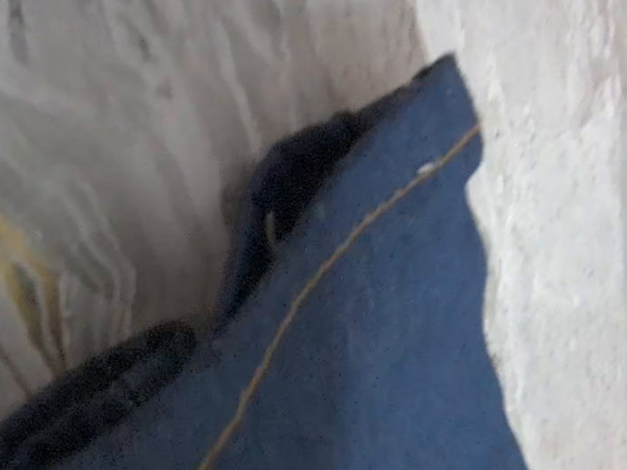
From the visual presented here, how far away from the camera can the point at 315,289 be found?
10.8 centimetres

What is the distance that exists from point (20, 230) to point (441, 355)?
98mm

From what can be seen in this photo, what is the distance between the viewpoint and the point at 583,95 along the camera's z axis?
198mm

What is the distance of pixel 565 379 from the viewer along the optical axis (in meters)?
0.204

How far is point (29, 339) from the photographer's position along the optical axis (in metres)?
0.082

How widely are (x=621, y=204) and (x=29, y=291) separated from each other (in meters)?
0.207

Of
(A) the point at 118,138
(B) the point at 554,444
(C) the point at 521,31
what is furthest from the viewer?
(B) the point at 554,444

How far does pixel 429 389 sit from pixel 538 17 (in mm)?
101

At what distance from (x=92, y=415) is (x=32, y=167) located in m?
0.034

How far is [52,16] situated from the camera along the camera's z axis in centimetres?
8.3

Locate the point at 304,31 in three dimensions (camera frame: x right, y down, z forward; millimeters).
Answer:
(-2, -35, 116)

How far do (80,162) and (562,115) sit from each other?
0.151 meters

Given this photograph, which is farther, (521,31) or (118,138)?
(521,31)

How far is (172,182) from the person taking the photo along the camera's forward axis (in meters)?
0.097

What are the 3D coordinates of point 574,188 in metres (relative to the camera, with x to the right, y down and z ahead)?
(0.080, -0.013, 0.199)

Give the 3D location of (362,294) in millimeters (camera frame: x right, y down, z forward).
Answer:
(9, 12, 119)

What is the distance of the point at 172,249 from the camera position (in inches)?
3.84

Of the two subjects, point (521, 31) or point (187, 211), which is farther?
point (521, 31)

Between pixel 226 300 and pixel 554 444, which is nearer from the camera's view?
pixel 226 300

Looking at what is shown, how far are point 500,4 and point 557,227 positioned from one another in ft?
0.218

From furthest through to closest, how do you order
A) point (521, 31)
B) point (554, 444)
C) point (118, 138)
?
point (554, 444) > point (521, 31) > point (118, 138)

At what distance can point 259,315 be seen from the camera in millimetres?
99

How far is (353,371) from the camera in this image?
11.8 centimetres
